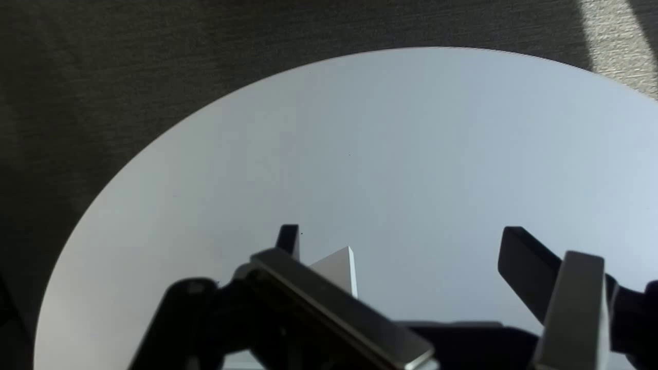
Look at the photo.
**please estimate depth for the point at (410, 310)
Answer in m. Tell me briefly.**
The z-distance from the camera to the point at (410, 310) is 0.45 m.

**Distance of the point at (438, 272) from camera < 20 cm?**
No

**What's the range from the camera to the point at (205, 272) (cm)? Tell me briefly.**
The estimated depth of the point at (205, 272) from the camera is 45 cm.

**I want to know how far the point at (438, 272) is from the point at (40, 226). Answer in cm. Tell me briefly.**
The distance separating the point at (438, 272) and the point at (40, 226) is roughly 139 cm.

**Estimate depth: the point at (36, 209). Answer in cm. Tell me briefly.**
The camera sees the point at (36, 209) at a depth of 126 cm.

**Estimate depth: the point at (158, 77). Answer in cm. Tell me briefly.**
Seen from the camera, the point at (158, 77) lies at a depth of 110 cm.

